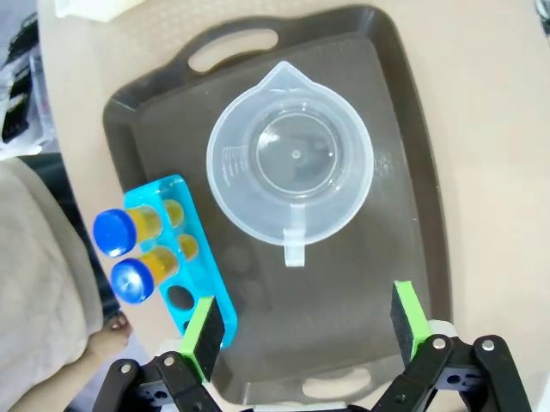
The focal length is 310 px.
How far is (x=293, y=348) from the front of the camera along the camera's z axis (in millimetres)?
339

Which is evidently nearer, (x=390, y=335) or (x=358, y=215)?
(x=358, y=215)

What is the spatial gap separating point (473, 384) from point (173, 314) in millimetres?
259

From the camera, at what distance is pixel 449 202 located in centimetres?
28.3

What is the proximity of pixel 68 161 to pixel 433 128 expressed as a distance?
40.3 centimetres

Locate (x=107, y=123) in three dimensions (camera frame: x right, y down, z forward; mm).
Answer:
(-166, -86, 266)

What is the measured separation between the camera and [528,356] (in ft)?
1.05

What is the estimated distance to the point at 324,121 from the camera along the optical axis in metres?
0.27

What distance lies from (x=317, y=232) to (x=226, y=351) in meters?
0.24

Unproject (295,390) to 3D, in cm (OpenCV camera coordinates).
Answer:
(2.2, 22.1, 34.2)

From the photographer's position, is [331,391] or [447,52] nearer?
[447,52]

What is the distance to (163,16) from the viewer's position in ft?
0.86

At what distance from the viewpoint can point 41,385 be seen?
0.31 metres

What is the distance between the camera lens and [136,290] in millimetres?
207

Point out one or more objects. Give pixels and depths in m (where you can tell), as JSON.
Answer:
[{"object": "beaker", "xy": [293, 175]}, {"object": "rack", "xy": [180, 257], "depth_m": 0.260}]

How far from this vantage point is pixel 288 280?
0.32m

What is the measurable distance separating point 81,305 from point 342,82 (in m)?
0.44
